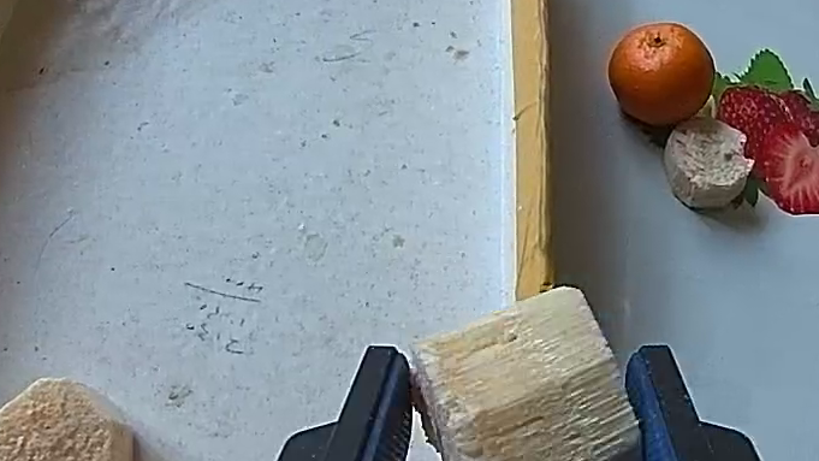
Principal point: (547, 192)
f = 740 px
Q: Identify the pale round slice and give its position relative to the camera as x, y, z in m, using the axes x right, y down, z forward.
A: 0.063, -0.003, 0.234
